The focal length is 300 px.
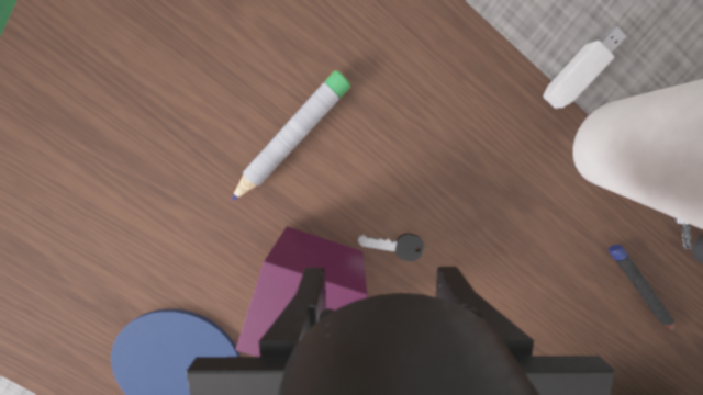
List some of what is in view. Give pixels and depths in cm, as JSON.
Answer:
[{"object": "key", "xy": [399, 246], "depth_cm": 20.2}, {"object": "plug", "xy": [583, 69], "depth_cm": 17.0}, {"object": "bolt", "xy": [684, 233], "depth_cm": 19.8}, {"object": "marker", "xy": [293, 132], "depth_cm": 17.6}, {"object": "coaster", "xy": [165, 350], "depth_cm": 21.9}, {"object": "cube", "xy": [288, 274], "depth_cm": 15.0}]

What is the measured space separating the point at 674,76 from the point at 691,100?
0.086 metres

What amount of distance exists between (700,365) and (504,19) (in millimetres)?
296

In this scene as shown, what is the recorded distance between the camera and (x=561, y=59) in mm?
179

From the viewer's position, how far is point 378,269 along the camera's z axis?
0.687ft

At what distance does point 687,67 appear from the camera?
0.591 ft

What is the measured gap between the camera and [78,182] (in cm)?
19.5

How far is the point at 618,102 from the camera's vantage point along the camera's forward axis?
0.171 metres

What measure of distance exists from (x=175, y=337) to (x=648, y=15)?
1.200ft

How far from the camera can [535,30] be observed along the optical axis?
175 mm

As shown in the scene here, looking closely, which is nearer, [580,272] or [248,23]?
[248,23]

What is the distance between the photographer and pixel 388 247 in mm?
202

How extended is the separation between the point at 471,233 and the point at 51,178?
0.278m

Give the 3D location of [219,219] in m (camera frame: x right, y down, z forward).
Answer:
(-0.088, 0.015, 0.201)

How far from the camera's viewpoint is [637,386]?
0.763ft

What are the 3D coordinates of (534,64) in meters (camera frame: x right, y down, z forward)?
(0.109, -0.080, 0.179)

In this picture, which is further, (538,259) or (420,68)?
(538,259)

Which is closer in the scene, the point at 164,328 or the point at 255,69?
the point at 255,69
